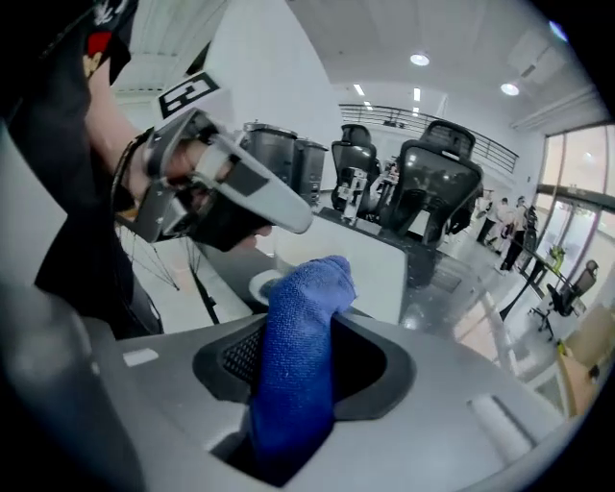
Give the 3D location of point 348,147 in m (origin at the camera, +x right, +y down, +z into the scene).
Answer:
(0.350, -0.799, 1.064)

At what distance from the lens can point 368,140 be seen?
93.8cm

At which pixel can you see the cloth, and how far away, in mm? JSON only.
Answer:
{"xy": [295, 328], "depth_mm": 80}

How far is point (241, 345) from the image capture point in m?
0.07

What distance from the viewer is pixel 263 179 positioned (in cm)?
9.3

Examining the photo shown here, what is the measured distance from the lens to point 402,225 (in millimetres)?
842

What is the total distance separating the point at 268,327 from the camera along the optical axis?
0.276 ft

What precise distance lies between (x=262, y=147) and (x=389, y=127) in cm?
519.9

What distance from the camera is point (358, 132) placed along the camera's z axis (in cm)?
94.9

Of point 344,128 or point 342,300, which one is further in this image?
point 344,128

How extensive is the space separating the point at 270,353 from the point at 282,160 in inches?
61.07

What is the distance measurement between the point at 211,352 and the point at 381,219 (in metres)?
1.11

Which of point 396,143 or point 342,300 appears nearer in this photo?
point 342,300

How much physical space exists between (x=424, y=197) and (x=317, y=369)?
1.01 meters

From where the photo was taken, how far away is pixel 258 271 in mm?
214

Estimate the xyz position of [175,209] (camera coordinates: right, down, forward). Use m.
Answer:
(-0.101, -0.026, 0.087)

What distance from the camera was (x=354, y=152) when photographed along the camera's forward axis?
41.23 inches

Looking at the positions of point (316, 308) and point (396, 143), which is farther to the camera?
point (396, 143)
